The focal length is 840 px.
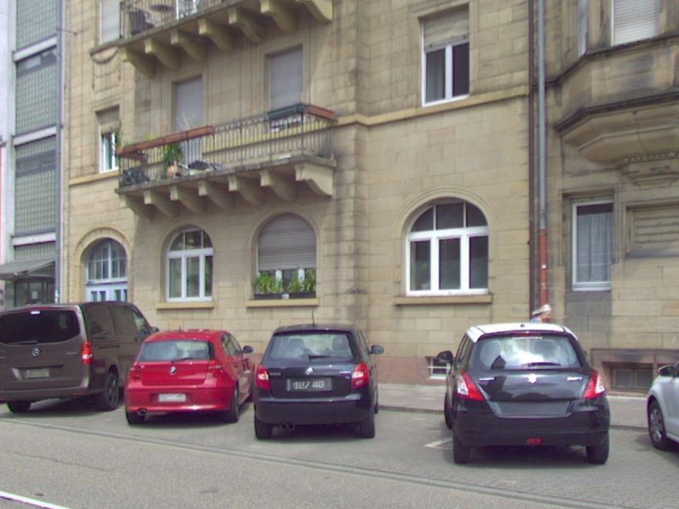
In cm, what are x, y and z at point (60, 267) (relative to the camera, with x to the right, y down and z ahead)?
(-842, 39, 2486)

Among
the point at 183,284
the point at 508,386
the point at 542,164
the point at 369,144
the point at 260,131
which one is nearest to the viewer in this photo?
the point at 508,386

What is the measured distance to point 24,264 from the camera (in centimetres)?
2623

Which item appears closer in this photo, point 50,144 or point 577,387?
point 577,387

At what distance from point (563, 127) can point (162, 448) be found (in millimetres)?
8649

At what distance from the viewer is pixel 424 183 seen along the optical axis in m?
16.8

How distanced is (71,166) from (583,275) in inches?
631

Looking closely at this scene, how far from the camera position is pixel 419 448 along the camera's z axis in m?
10.4

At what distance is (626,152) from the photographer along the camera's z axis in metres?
13.8

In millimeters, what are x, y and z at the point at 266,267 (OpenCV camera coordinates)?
(-1692, 303, 19204)

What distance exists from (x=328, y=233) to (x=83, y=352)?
6077mm

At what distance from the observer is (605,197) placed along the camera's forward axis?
1473 cm

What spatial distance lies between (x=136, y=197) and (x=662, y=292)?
12845 mm

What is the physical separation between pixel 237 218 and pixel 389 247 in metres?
4.19

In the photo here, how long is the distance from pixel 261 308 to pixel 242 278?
982 mm

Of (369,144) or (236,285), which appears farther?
(236,285)

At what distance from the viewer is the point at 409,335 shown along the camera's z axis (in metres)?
16.8

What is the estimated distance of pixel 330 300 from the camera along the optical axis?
17655 mm

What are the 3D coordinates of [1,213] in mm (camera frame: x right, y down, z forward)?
(-11211, -1318, 27304)

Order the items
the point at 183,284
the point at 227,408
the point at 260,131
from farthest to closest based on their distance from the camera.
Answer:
1. the point at 183,284
2. the point at 260,131
3. the point at 227,408

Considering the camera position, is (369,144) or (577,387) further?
(369,144)

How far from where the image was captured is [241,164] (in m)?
19.6

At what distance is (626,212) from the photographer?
564 inches
